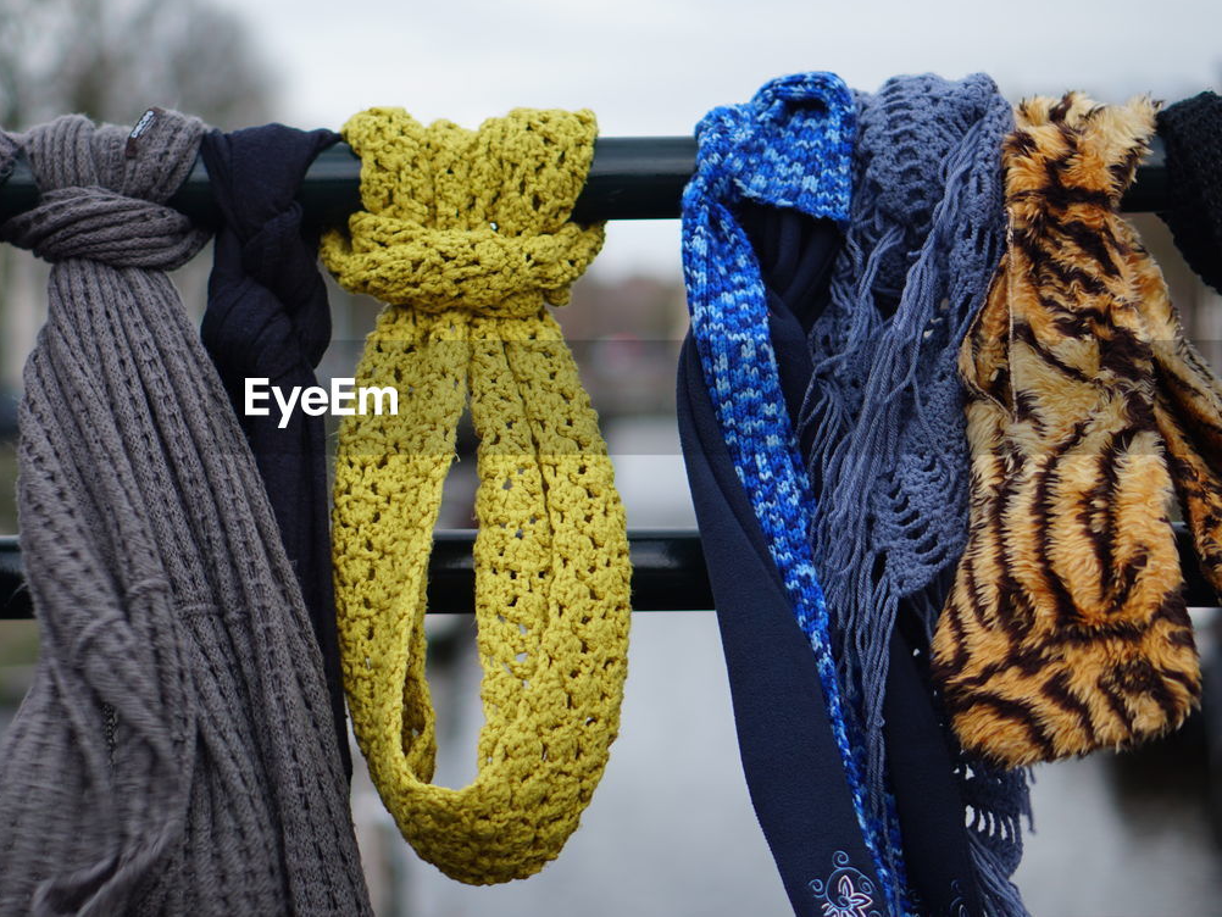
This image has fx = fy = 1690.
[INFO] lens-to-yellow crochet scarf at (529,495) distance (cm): 116.2
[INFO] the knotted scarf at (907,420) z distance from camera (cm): 118.3
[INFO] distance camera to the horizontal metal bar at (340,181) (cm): 117.7
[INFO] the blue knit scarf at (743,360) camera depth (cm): 115.7
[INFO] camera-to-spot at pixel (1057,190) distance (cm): 113.1
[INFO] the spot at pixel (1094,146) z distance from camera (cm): 113.3
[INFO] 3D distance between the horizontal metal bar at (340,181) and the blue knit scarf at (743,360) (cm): 30.5
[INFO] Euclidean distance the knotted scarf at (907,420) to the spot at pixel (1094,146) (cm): 22.1
